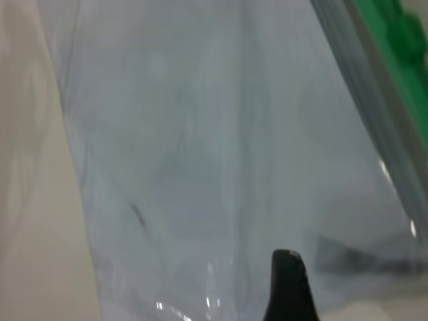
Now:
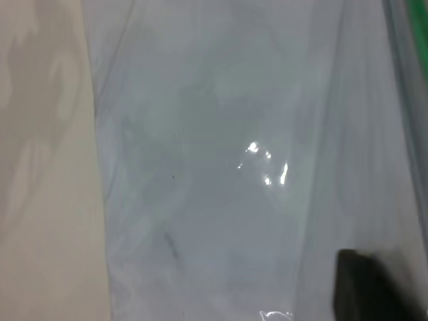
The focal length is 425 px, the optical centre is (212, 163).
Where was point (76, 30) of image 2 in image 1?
[39, 40]
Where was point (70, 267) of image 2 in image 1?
[62, 257]
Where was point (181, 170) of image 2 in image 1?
[135, 143]
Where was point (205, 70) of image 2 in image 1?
[141, 47]
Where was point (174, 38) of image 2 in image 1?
[114, 26]
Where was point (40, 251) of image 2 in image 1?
[38, 249]
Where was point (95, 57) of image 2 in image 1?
[56, 60]
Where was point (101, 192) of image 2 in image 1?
[77, 181]
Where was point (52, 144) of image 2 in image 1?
[34, 149]
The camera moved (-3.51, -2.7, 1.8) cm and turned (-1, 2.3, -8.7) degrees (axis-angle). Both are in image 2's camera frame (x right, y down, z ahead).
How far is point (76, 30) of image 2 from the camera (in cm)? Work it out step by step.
Same point in image 1: (39, 40)
Lens distortion: small
Without the rotation = (39, 40) rotated by (1, -2.3, 8.7) degrees = (40, 3)
Shift in x = 40 - 76 = -36 px
Pixels from centre = 40 - 212 = -172 px
Depth = (focal length * move right - pixels from centre * move ahead) / shift = (425 * (-3.51) - (-172) * 1.8) / (-36) = (-1491.75 - (-309.6)) / (-36) = -1182.15 / (-36) = 32.8 cm
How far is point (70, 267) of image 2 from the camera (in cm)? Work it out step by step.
Same point in image 1: (62, 257)
Lens distortion: small
Without the rotation = (62, 257) rotated by (1, -2.3, 8.7) degrees = (31, 225)
Shift in y = 225 - 267 = -42 px
Pixels from centre = 225 - 163 = 62 px
Depth = (focal length * move down - pixels from centre * move ahead) / shift = (425 * (-2.7) - 62 * 1.8) / (-42) = (-1147.5 - 111.6) / (-42) = -1259.1 / (-42) = 30.0 cm
